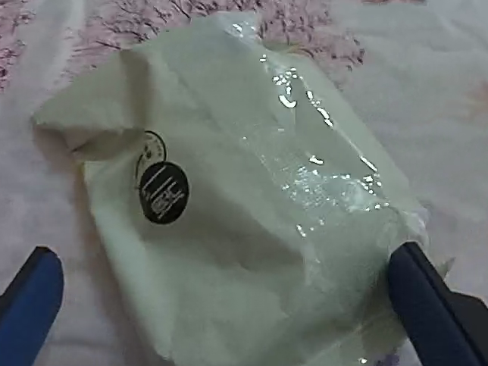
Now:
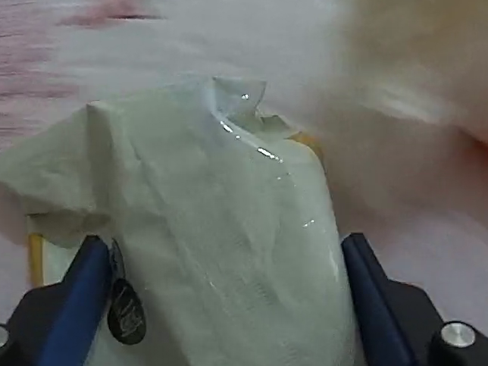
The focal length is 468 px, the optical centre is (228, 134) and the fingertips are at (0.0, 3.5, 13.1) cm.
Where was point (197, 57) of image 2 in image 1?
[467, 42]
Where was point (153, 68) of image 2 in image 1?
[428, 46]
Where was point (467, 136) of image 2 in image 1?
out of view
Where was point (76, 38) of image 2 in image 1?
[351, 7]
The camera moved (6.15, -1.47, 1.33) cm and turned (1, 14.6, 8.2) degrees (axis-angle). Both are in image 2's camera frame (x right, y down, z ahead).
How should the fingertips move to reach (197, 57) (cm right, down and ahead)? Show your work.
Match in image 1: (467, 42)
Lens distortion: too large to triangulate
Depth ≈ 18.5 cm
Right of the camera = (x - centre x) × depth / focal length = (197 - 228) × 18.5 / 468 = -1.2 cm
Down from the camera = (y - centre y) × depth / focal length = (57 - 134) × 18.5 / 468 = -3.0 cm
From the fingertips = (right, down, depth) - fingertips = (-1.2, -3.0, 18.5) - (0.0, 3.5, 13.1) = (-1.2, -6.5, 5.4) cm
Between the fingers? no
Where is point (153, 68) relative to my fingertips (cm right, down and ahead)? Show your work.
Match in image 1: (428, 46)
Lens distortion: too large to triangulate
Depth ≈ 18.0 cm
Right of the camera = (x - centre x) × depth / focal length = (153 - 228) × 18.0 / 468 = -2.9 cm
Down from the camera = (y - centre y) × depth / focal length = (68 - 134) × 18.0 / 468 = -2.5 cm
From the fingertips = (right, down, depth) - fingertips = (-2.9, -2.5, 18.0) - (0.0, 3.5, 13.1) = (-2.9, -6.0, 4.9) cm
Between the fingers? no
